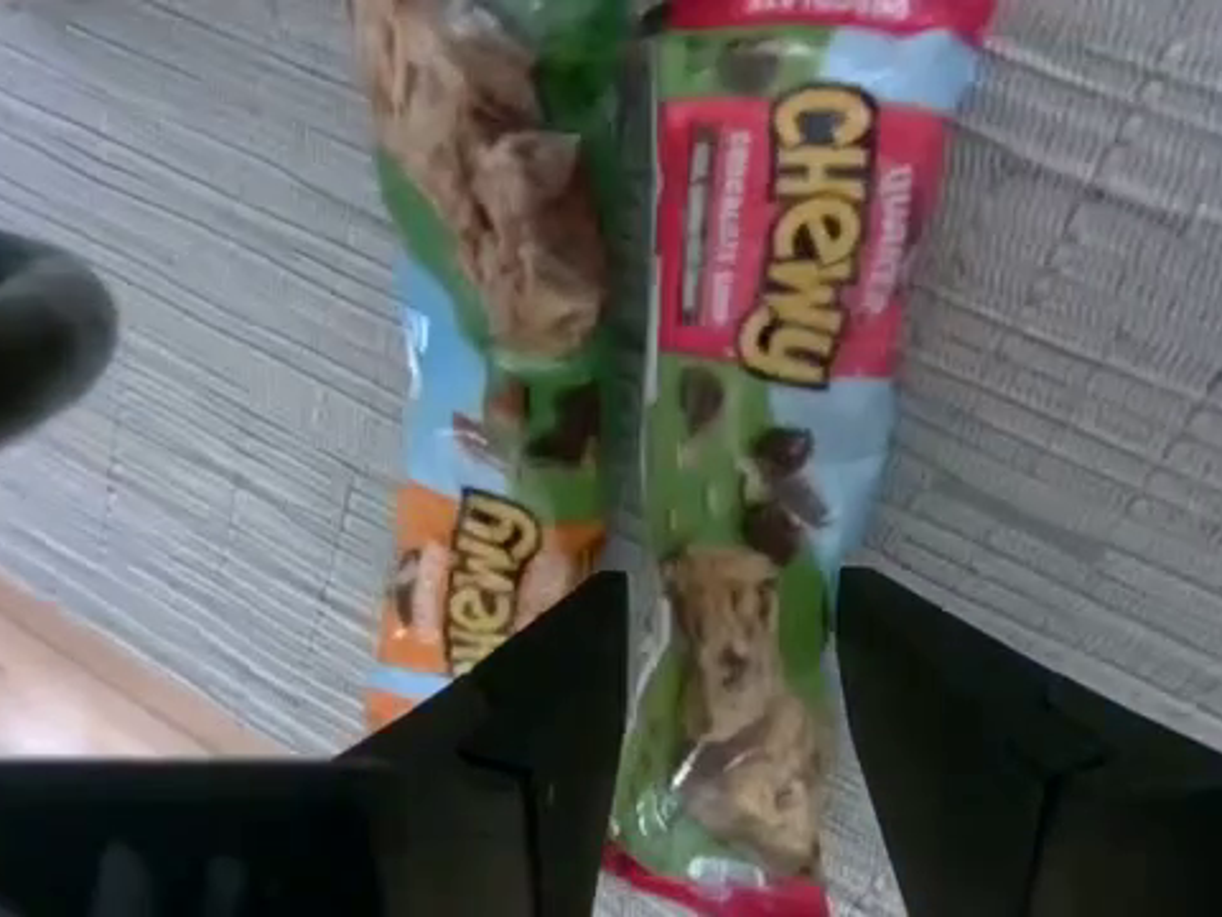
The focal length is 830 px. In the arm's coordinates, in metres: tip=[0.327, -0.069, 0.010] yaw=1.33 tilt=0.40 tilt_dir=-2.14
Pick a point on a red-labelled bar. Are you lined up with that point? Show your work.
Red-labelled bar: pixel (731, 635)
Going straight down, the gripper lands at: (739, 609)
Offset right in the picture ≈ 0.000 m
Offset up in the picture ≈ -0.003 m
Picture right, in the arm's axes = (cos(yaw), sin(yaw)) = (cos(1.33), sin(1.33)) = (0.238, 0.971)
Picture up, in the arm's axes = (-sin(yaw), cos(yaw)) = (-0.971, 0.238)
Move = offset right × picture right + offset up × picture up = 0.000 × (0.238, 0.971) + (-0.003) × (-0.971, 0.238) = (0.003, -0.001) m
New position = tip + move = (0.327, -0.069) + (0.003, -0.001) = (0.330, -0.070) m
Distance to move = √(0.003² + (-0.001)²) = 0.003 m
Lined up (within 0.02 m)? 0.003 < 0.02, so yes
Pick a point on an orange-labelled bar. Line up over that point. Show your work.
Orange-labelled bar: pixel (474, 383)
Going straight down, the gripper lands at: (739, 609)
Offset right in the picture ≈ -0.038 m
Offset up in the picture ≈ 0.029 m
Picture right, in the arm's axes = (cos(yaw), sin(yaw)) = (cos(1.33), sin(1.33)) = (0.238, 0.971)
Picture up, in the arm's axes = (-sin(yaw), cos(yaw)) = (-0.971, 0.238)
Move = offset right × picture right + offset up × picture up = -0.038 × (0.238, 0.971) + 0.029 × (-0.971, 0.238) = (-0.037, -0.030) m
New position = tip + move = (0.327, -0.069) + (-0.037, -0.030) = (0.290, -0.099) m
Distance to move = √((-0.037)² + (-0.030)²) = 0.048 m
Lined up before moving (within 0.02 m)? 0.048 ≥ 0.02, so no
